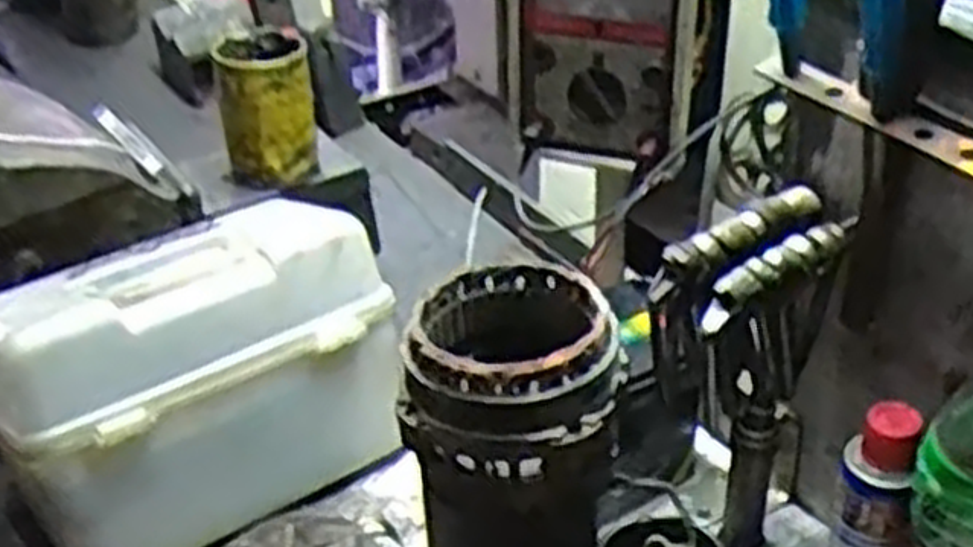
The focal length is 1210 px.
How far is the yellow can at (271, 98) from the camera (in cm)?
102.8
